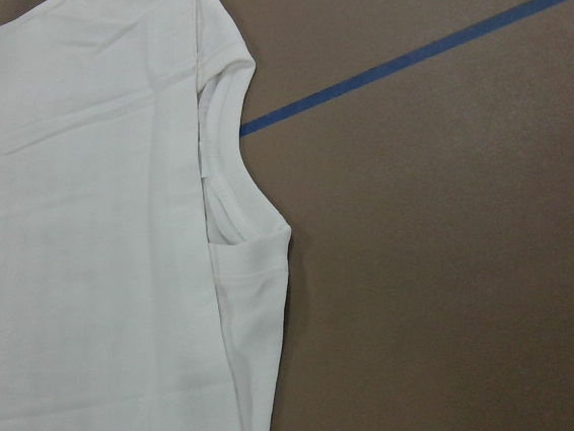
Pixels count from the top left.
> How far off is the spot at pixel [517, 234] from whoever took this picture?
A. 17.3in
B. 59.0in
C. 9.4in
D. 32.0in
C.
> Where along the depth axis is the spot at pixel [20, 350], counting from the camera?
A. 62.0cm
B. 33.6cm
B.
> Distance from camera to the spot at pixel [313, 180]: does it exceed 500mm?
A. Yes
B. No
B.
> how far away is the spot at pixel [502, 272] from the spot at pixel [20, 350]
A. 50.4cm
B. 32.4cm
B.
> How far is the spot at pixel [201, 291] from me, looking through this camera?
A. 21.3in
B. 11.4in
B.
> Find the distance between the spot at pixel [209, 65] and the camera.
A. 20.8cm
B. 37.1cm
B.
